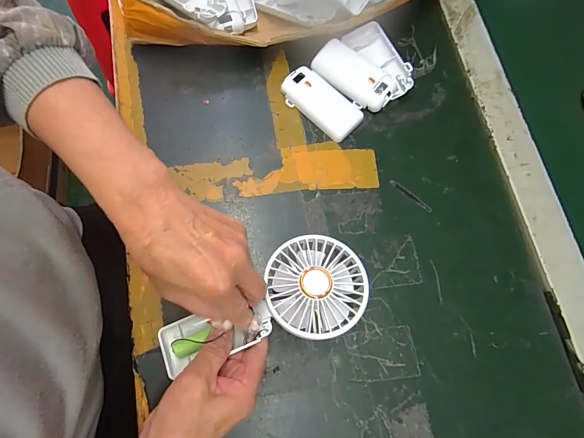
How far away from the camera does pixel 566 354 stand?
0.338 m

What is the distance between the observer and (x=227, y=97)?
38.1 centimetres

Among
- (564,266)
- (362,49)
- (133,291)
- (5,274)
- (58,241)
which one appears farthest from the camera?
(362,49)

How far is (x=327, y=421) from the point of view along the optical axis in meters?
0.303

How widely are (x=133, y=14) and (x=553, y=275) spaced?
1.606 ft

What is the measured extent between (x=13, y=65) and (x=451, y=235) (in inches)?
15.80

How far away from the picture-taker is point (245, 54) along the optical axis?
15.29 inches

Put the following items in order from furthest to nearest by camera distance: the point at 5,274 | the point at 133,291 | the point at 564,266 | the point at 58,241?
the point at 564,266 → the point at 133,291 → the point at 58,241 → the point at 5,274

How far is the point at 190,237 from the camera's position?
8.68 inches

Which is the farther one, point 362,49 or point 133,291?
point 362,49

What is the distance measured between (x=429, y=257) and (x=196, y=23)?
33.7 centimetres

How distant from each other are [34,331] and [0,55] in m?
0.188

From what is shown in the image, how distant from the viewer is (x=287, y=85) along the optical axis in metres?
0.377

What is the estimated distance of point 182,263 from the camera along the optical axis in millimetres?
216

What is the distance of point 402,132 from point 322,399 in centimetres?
28.7

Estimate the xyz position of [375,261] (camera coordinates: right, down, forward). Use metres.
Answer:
(0.082, 0.043, 0.347)

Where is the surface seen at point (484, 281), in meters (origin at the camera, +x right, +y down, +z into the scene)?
(0.187, 0.062, 0.352)

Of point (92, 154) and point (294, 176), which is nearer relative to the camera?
point (92, 154)

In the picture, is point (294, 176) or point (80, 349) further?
point (294, 176)

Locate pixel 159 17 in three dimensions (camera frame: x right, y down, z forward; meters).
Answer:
(-0.135, -0.205, 0.330)

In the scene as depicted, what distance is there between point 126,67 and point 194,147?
0.431ft

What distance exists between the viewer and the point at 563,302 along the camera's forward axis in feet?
1.132

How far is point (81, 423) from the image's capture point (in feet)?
0.839
